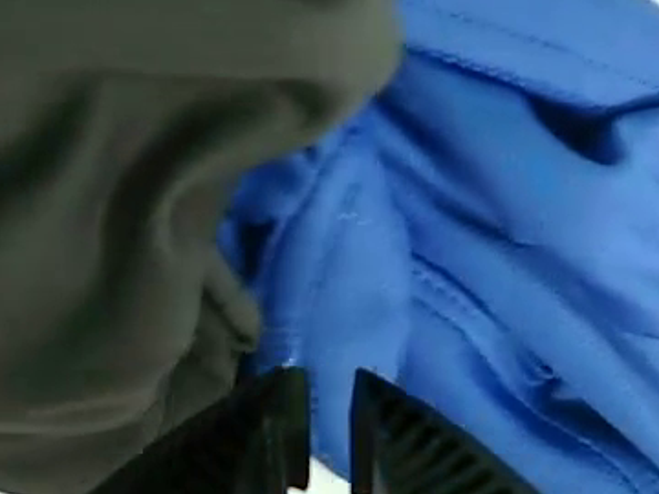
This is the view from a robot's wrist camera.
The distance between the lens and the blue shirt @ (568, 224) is 131 millimeters.
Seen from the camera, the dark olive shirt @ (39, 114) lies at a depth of 115 millimeters.
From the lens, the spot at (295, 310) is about 140 millimeters away.
